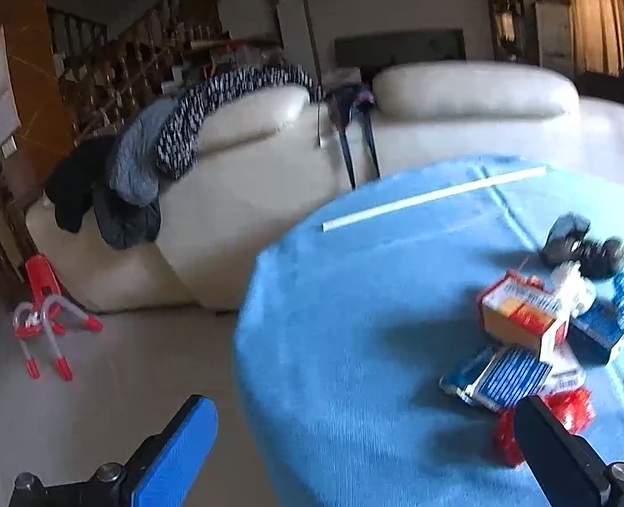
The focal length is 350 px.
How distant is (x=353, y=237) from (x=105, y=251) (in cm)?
121.6

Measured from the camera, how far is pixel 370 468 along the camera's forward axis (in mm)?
239

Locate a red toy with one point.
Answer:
[46,323]

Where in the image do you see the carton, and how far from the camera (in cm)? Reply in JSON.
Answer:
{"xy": [525, 309], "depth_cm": 26.8}

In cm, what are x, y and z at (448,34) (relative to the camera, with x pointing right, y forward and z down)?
(161.0, 362.9, -293.9)

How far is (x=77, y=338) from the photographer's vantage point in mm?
1603

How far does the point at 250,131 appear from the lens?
870 mm

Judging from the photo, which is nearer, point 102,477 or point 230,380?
point 102,477

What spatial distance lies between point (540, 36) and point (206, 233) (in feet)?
14.800

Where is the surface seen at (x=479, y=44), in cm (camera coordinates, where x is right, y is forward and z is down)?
(204.3, 359.6, -286.2)

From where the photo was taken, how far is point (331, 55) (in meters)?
4.127

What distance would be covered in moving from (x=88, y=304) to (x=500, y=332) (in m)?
1.955

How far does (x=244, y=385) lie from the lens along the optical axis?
34.8 cm

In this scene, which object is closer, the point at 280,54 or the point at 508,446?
the point at 508,446

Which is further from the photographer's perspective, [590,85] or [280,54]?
[280,54]

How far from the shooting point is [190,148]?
866 millimetres

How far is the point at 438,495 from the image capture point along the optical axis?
0.202 m

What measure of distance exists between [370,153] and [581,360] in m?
0.701

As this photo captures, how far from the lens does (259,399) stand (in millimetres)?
326
